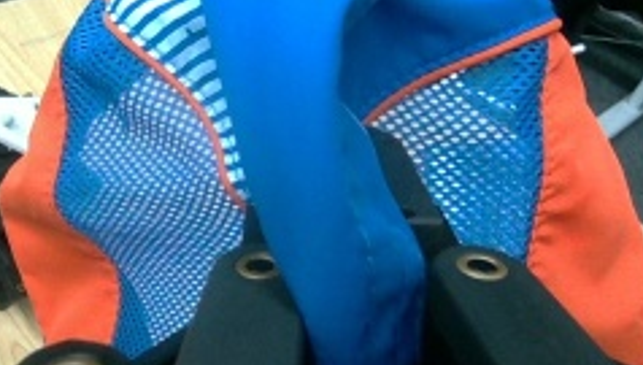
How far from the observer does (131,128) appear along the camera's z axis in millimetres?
115

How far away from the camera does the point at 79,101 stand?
0.121 m

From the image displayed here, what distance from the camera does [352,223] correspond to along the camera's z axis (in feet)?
0.235

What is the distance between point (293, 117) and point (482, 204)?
0.189ft

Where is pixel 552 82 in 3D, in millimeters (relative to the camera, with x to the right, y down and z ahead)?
(47, -21, 124)

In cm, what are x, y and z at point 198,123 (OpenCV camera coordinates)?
(-2.3, -1.1, 11.0)

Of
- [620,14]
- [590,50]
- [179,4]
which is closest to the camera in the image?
[179,4]

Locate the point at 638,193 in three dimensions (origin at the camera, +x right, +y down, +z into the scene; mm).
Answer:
(771, 24, 1493)

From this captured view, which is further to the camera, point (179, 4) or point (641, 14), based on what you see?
point (641, 14)

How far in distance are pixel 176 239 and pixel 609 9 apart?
7.554 ft

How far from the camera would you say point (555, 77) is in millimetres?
124

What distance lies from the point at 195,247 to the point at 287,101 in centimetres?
5.0

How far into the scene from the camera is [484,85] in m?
0.121

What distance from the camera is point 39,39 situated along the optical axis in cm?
56.9

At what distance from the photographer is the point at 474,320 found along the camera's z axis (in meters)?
0.066

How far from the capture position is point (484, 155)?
11.8 centimetres

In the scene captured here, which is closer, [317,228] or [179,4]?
[317,228]

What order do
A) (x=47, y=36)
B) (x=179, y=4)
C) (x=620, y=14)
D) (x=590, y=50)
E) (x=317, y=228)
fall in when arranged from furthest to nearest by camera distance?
(x=620, y=14) → (x=590, y=50) → (x=47, y=36) → (x=179, y=4) → (x=317, y=228)

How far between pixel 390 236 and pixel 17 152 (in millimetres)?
304

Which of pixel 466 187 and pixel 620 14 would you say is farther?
pixel 620 14

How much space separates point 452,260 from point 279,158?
2.5 cm

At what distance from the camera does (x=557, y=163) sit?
0.119 m
